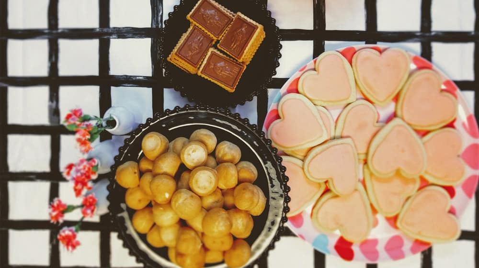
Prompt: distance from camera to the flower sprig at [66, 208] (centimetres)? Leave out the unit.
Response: 50.2

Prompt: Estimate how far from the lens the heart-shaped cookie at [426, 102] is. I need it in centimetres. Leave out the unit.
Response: 58.7

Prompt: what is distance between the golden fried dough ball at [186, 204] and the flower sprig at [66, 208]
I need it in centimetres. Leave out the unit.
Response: 16.0

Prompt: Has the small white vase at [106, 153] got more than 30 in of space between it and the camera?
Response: No

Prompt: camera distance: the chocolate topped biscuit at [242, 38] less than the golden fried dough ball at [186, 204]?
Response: No

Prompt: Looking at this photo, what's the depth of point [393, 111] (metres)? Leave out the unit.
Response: 0.601

